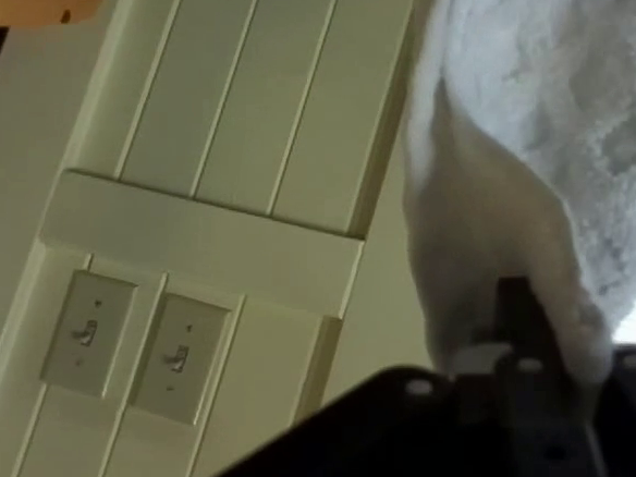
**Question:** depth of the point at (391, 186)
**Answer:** I'd say 72.9 centimeters.

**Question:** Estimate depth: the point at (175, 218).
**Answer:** 76.1 centimeters, roughly.

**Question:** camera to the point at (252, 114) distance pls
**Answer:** The depth is 77.5 centimeters.

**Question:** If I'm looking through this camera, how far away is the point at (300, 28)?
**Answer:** It's roughly 78.3 centimeters from the lens.

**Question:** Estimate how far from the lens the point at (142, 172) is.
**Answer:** Depth: 78.3 centimeters.

